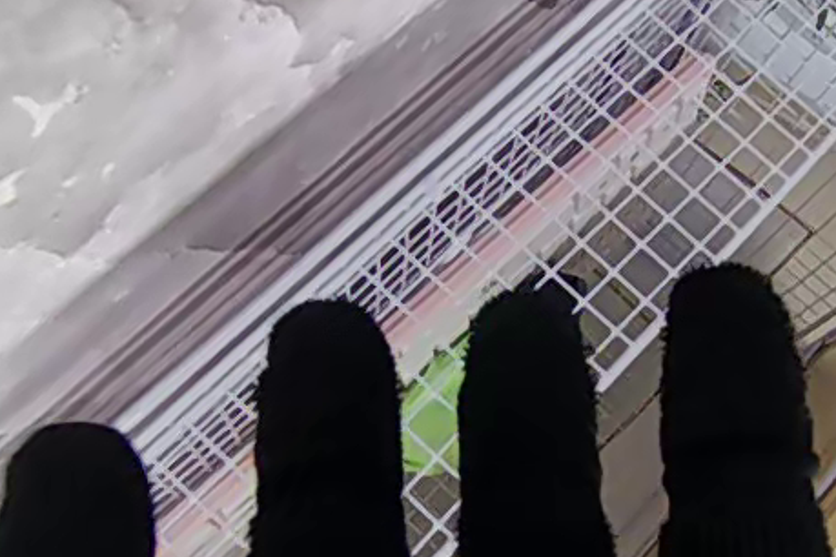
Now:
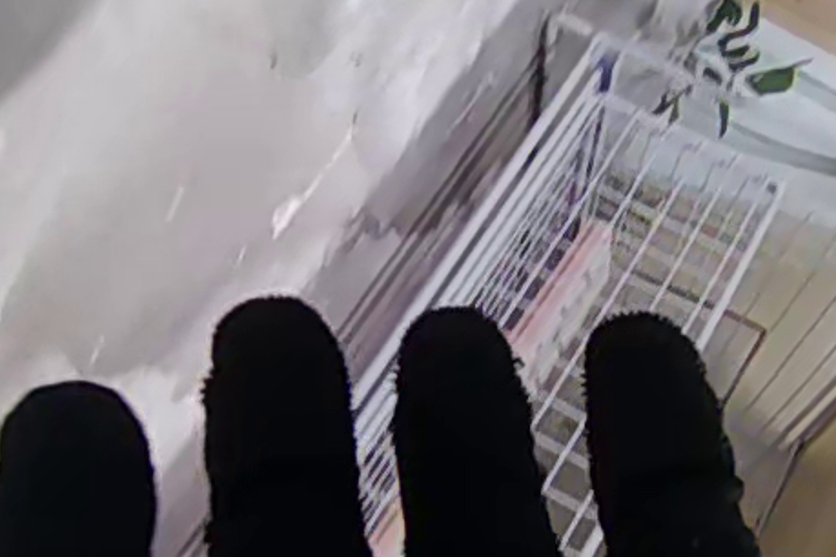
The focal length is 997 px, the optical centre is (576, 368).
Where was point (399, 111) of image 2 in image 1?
out of view
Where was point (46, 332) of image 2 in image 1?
out of view
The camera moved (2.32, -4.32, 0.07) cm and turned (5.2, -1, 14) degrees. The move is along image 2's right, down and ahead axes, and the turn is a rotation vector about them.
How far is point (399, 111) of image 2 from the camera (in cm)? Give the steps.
Same point in image 1: out of view, so can't triangulate
Depth ≈ 29.1 cm
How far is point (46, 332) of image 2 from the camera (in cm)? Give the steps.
Same point in image 1: out of view, so can't triangulate
Depth ≈ 19.0 cm
